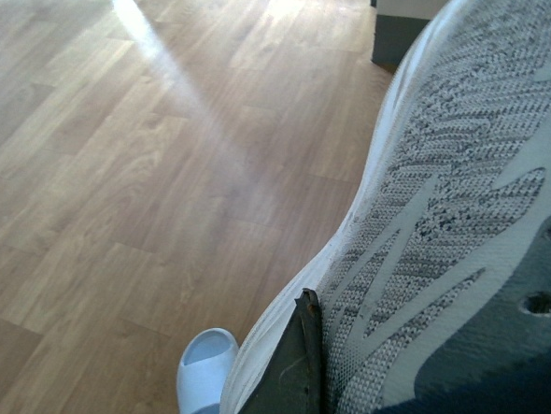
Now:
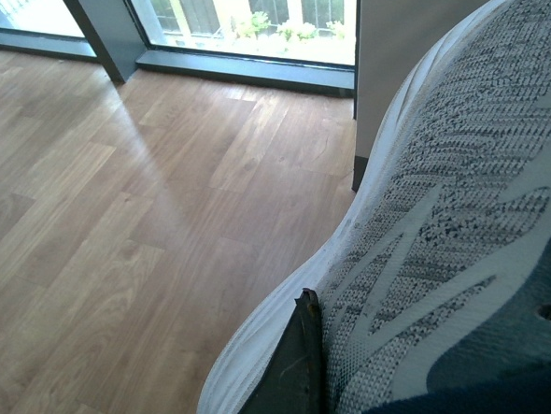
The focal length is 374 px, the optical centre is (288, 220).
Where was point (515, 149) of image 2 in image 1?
moved
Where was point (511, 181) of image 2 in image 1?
moved
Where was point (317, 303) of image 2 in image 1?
on the gripper
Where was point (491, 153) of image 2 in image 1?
moved
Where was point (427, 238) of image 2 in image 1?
on the gripper
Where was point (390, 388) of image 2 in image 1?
on the gripper
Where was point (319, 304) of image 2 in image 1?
on the gripper
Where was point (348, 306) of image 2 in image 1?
on the gripper
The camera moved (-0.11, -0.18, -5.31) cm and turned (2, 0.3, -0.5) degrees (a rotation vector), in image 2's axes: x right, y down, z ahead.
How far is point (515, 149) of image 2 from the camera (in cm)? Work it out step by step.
Match in image 1: it moved, so can't triangulate
Depth ≈ 8.4 cm
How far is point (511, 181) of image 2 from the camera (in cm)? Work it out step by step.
Match in image 1: it moved, so can't triangulate
Depth ≈ 7.8 cm
